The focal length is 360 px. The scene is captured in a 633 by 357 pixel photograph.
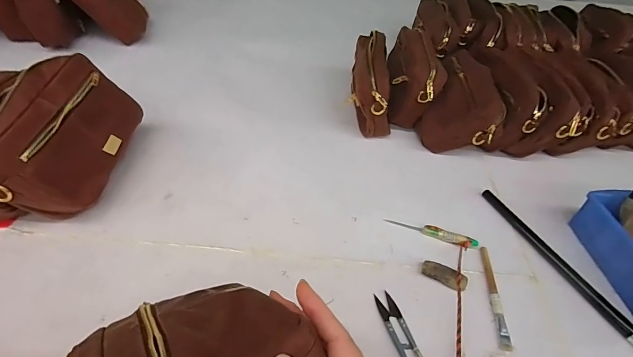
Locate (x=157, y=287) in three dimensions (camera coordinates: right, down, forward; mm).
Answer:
(-174, 120, 395)

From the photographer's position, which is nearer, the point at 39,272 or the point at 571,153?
the point at 39,272

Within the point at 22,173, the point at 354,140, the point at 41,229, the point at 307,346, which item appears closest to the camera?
the point at 307,346

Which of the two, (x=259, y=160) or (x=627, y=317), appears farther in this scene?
(x=259, y=160)

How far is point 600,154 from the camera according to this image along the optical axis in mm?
621

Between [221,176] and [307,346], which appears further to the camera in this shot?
[221,176]

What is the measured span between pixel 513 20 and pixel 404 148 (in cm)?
39.3

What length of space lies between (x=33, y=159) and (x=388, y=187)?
450 millimetres

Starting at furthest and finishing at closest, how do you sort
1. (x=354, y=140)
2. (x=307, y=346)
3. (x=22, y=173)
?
1. (x=354, y=140)
2. (x=22, y=173)
3. (x=307, y=346)

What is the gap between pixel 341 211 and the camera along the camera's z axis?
0.500m

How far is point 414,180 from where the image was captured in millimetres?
569

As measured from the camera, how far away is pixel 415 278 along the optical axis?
1.408 feet

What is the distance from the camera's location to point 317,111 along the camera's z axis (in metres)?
0.663

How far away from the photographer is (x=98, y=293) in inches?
15.07

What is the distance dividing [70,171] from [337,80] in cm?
47.7

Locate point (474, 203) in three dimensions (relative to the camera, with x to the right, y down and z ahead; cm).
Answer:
(23.3, 3.7, 53.5)

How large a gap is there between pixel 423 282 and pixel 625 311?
0.226 metres

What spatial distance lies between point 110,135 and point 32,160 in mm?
99

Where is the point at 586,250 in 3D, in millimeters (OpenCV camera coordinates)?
(359, 95, 483)

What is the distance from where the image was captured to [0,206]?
400 millimetres

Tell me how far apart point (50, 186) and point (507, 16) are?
33.69 inches

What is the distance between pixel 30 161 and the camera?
387 millimetres

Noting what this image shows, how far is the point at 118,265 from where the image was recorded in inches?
15.92
